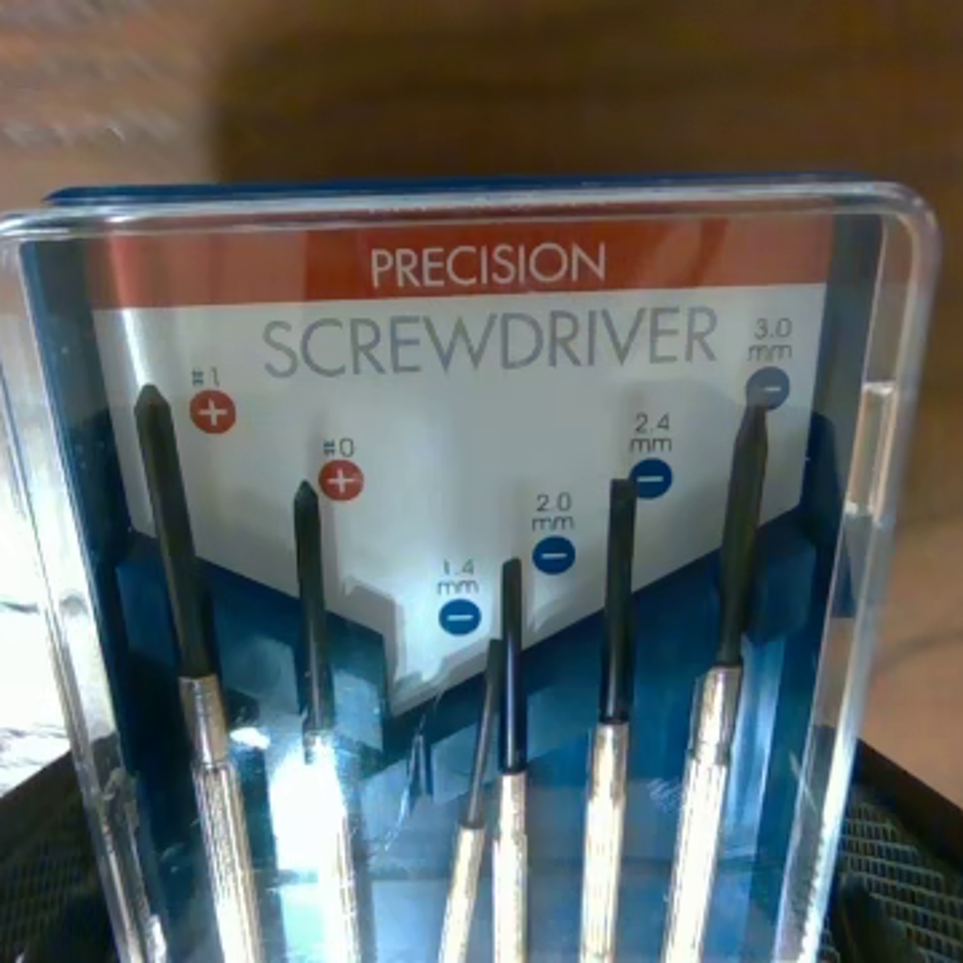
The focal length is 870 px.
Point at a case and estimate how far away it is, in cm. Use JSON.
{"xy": [448, 349], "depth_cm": 6.9}
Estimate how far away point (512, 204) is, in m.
0.07
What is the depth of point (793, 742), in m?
0.08
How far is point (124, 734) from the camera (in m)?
0.08
